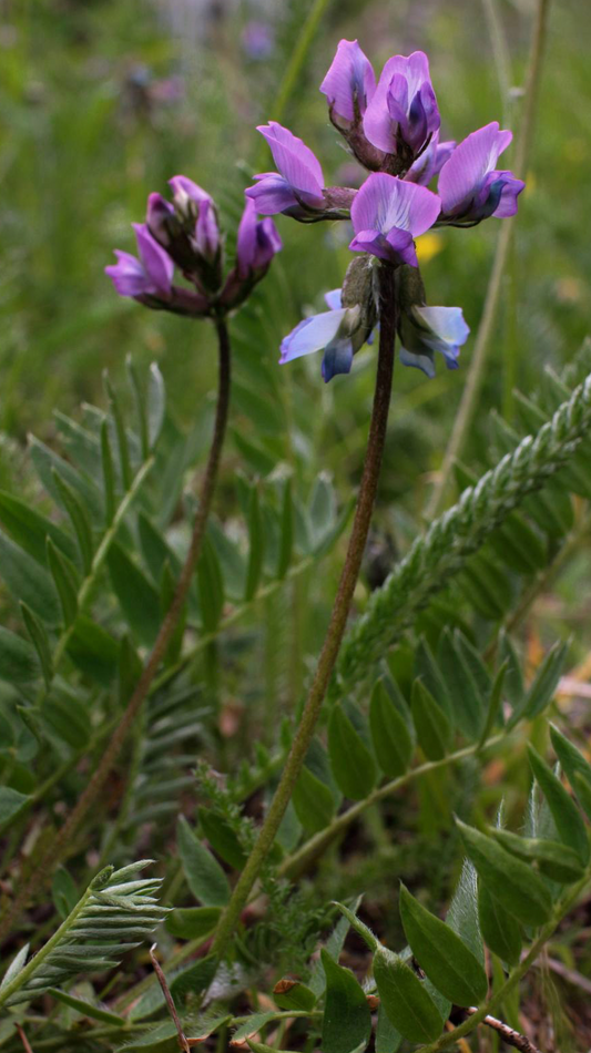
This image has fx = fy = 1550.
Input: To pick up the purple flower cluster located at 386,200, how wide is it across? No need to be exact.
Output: 0.03 meters
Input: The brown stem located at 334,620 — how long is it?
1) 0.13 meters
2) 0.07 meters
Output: 2
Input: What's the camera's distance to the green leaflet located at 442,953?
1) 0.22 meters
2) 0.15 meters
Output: 2
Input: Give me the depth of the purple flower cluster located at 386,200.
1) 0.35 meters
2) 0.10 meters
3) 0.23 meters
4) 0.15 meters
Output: 4
